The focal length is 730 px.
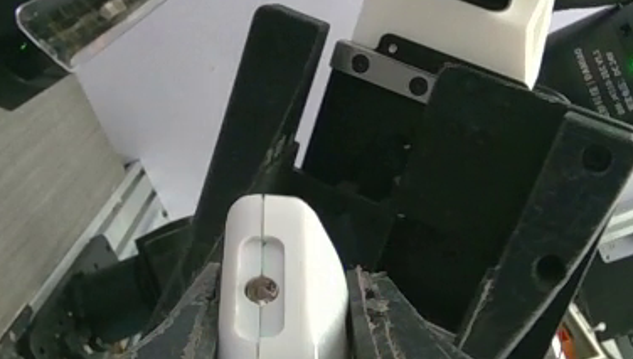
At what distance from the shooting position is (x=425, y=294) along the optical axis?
0.771ft

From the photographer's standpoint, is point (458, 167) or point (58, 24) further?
point (58, 24)

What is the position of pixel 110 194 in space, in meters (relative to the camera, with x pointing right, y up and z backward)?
(-0.219, -0.016, -0.772)

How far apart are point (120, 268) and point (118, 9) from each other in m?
0.209

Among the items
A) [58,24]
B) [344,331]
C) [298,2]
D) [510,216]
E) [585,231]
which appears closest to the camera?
[344,331]

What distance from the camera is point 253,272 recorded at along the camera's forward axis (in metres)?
0.113

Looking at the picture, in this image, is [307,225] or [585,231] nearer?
[307,225]

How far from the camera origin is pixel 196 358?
93mm

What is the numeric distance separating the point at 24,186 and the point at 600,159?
1.689 feet

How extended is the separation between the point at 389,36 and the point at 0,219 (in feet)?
1.367

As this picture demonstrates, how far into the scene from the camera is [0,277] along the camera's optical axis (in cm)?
51.9

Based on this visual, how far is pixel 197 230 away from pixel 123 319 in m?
0.405

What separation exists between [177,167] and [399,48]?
26.53 inches

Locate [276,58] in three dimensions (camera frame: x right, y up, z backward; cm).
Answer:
(-1.2, 3.6, -21.6)

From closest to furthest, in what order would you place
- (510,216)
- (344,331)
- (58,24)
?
(344,331), (510,216), (58,24)

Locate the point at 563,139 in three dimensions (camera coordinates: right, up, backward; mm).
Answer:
(67, 11, -197)

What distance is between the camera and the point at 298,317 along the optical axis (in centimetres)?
10.7

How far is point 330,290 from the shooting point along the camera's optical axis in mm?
113

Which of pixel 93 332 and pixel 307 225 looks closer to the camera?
pixel 307 225

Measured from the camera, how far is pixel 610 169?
193mm

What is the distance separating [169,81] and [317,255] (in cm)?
75.6

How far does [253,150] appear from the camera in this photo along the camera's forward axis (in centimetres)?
21.1

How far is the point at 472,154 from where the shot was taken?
21.8cm
